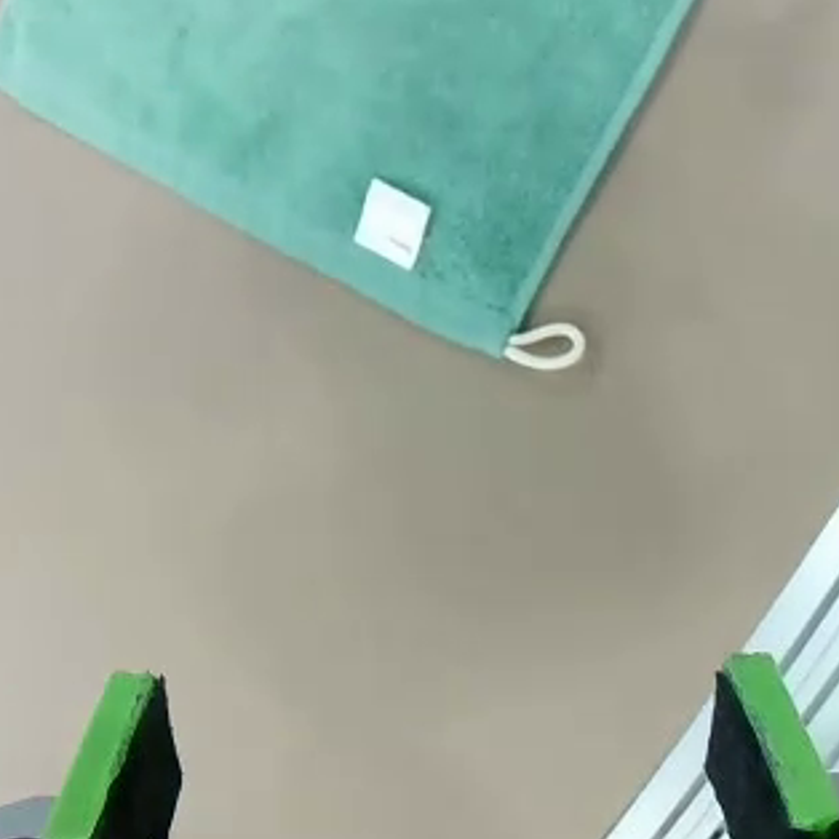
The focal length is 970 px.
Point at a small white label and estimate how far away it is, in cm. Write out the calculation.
Position in the image: (396, 220)
Edge pixels: (361, 208), (421, 238)
Span in pixels = sqrt((421 - 361)^2 + (238 - 208)^2) = 67 px
Physical span ≈ 3.1 cm
Depth = focal length * physical span / span in pixels = 970 * 3.1 / 67 = 44.9 cm
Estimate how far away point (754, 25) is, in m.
0.365
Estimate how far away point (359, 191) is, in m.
0.423
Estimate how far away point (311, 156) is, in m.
0.428
